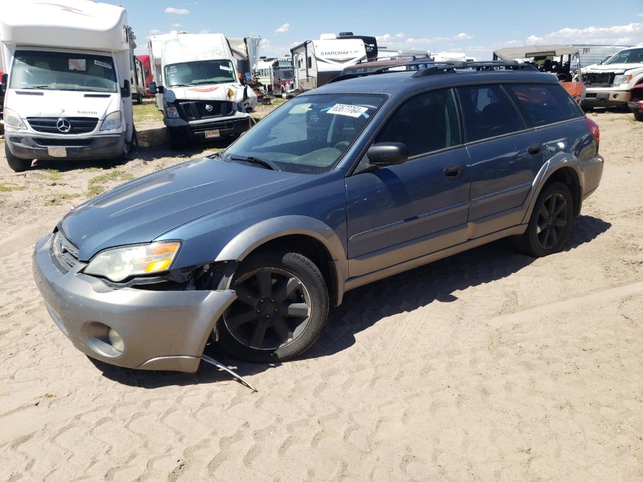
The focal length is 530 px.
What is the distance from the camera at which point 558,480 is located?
7.93ft

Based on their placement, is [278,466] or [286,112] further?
[286,112]

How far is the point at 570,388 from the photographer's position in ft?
10.1

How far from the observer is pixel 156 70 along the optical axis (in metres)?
17.2

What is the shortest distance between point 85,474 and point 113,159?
9800mm

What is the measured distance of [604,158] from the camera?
10047mm

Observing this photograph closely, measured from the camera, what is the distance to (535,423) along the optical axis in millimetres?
2799

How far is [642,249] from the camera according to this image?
5.30 meters

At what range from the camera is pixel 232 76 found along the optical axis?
548 inches

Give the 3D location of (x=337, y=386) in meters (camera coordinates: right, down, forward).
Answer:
(0.10, 0.87, 3.19)

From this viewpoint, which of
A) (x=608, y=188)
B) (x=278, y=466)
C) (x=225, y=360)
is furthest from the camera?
(x=608, y=188)

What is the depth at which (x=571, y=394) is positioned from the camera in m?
3.02

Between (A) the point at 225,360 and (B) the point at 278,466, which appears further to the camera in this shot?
(A) the point at 225,360

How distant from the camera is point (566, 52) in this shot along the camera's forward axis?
60.4 ft

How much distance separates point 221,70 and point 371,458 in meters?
12.9

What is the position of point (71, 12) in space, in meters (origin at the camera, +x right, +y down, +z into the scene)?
(-4.89, -4.45, 10.39)

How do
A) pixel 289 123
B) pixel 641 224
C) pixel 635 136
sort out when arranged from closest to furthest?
pixel 289 123 → pixel 641 224 → pixel 635 136

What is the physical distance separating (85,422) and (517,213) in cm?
366

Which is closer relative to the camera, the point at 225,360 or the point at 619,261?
the point at 225,360

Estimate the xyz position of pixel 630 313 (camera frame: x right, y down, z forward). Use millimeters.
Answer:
(2302, 540, 3965)

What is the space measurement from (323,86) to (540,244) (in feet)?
8.29

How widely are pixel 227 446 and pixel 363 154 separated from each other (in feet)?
6.72

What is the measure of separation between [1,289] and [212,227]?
2696 mm
